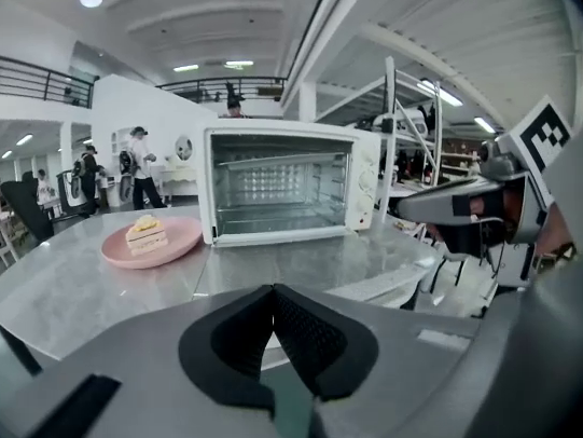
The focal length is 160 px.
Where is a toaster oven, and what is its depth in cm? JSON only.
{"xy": [273, 180], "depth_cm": 56.2}
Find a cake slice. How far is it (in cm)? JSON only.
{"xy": [147, 235], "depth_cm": 29.5}
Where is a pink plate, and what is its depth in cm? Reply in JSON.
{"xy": [182, 230], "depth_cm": 38.4}
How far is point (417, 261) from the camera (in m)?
0.27
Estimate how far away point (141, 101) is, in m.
2.86
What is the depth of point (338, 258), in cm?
31.3
